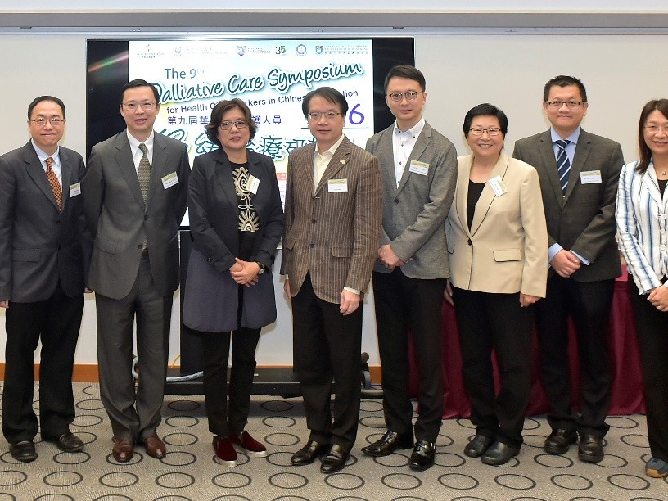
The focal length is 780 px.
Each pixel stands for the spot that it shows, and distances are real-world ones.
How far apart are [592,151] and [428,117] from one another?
4.59ft

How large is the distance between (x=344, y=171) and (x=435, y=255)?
0.50 m

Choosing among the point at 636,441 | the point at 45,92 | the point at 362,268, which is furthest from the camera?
the point at 45,92

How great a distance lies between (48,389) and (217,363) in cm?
76

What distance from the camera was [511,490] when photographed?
3.00m

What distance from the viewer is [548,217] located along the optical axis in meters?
3.37

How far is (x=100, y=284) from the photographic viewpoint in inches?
121

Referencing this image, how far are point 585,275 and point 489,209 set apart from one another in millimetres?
531

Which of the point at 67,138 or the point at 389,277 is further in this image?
the point at 67,138

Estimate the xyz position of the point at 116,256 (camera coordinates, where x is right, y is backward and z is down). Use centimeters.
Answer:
(-87, -304, 2)

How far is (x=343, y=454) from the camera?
10.3 ft

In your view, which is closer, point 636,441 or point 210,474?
point 210,474

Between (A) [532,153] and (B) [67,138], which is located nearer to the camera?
(A) [532,153]

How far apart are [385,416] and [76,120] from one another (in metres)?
2.47

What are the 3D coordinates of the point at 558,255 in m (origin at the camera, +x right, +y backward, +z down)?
(0.89, -3.27, 0.02)

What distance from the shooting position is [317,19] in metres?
4.42

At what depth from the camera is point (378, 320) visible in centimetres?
326

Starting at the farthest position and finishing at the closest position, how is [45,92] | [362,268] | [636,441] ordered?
1. [45,92]
2. [636,441]
3. [362,268]

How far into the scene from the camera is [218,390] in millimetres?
3202

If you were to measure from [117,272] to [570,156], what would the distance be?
1.94 metres

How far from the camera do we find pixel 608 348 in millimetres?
3467

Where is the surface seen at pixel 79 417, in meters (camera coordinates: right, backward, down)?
(-1.29, -3.82, 0.85)

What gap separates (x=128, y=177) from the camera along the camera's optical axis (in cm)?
305
